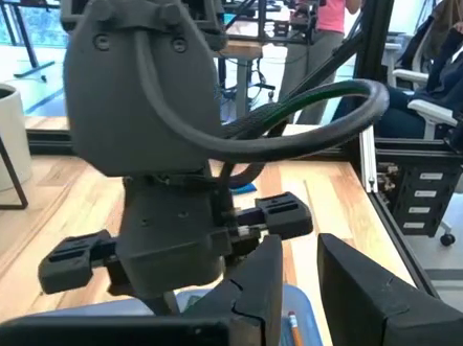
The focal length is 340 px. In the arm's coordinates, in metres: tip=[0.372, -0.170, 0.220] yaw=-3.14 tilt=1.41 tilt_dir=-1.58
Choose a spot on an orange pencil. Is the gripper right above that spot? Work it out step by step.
Orange pencil: at (296, 344)
Spot straight below the gripper: below the image
Gap right in the image ≈ 0.034 m
Gap up in the image ≈ 0.119 m
Image right, in the arm's axes = (cos(yaw), sin(yaw)) = (cos(-3.14), sin(-3.14)) = (-1.000, -0.002)
Image up, in the arm's axes = (-sin(yaw), cos(yaw)) = (0.002, -1.000)
Move = gap right * image right + gap up * image up = 0.034 * (-1.000, -0.002) + 0.119 * (0.002, -1.000) = (-0.034, -0.119) m
Target = tip + move = (0.372, -0.170) + (-0.034, -0.119) = (0.338, -0.289) m
Length of the move = sqrt((-0.034)^2 + (-0.119)^2) = 0.124 m
Lined up (within 0.02 m)? 0.124 >= 0.02, so no
